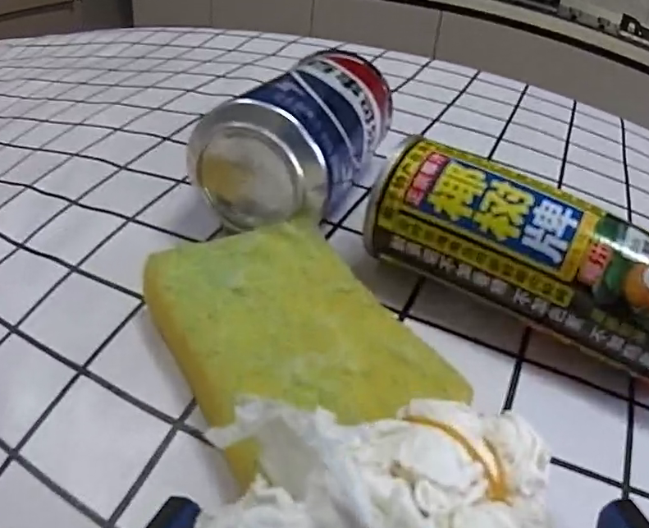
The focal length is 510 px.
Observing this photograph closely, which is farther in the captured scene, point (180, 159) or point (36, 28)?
point (36, 28)

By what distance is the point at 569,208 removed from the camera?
15.3cm

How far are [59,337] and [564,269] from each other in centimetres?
18.0

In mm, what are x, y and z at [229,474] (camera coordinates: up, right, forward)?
(-58, -28, 131)

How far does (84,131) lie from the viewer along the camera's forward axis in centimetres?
31.8

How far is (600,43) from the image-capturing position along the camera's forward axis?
4.006 ft

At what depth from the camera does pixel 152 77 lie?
1.322 ft

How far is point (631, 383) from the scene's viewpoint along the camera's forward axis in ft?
0.518

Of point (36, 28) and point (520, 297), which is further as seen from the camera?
point (36, 28)

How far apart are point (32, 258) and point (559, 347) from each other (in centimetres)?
23.2

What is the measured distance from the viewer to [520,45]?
1.330 m

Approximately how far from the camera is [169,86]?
0.380 meters

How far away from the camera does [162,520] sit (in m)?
0.092

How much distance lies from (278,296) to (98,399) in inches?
2.72

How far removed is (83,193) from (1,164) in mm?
106

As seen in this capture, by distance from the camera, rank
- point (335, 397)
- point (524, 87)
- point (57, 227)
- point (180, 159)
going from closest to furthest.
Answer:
point (335, 397) < point (57, 227) < point (180, 159) < point (524, 87)

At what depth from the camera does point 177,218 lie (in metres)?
0.229

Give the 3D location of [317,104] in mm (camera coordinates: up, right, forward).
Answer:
(63, -4, 191)

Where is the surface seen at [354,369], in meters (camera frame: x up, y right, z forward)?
(-0.029, 0.008, 0.135)

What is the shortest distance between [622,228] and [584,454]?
7.6cm

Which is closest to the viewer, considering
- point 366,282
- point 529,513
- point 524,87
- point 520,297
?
point 529,513

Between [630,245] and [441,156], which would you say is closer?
[630,245]

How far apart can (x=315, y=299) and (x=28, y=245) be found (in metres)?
0.157
